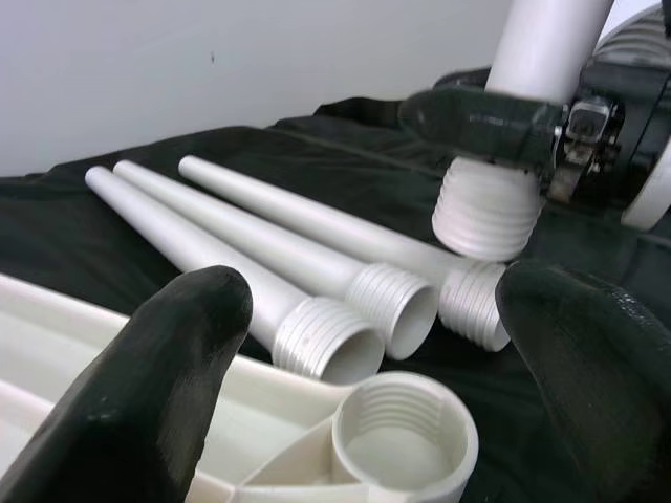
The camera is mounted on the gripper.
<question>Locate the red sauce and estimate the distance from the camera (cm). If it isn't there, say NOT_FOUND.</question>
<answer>NOT_FOUND</answer>
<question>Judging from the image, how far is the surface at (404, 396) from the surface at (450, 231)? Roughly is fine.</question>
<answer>8 cm</answer>
